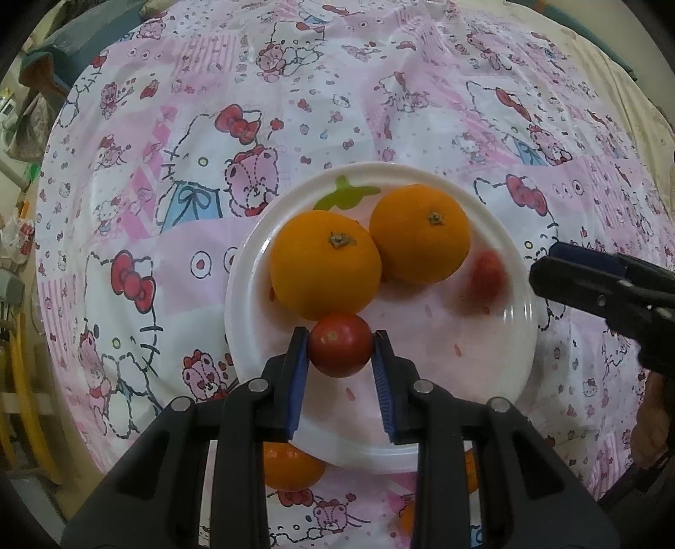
- Now find how far pixel (261, 195) is from pixel (158, 170). I need it in m. Digits only.
= 0.103
- Can you tell how far pixel (497, 169) is from the camera? I need it in m. Digits only.
= 0.190
- If you measured straight from pixel (497, 169) to pixel (311, 143) with a ruler, what would you get? I need it in m. Digits only.
= 0.164
- Looking at this photo, what's the depth of pixel (253, 73)? I need it in m. Digits only.
= 0.226
- How much is the distance from pixel (253, 73) to pixel (235, 419)? I need it in m. Digits only.
= 0.325
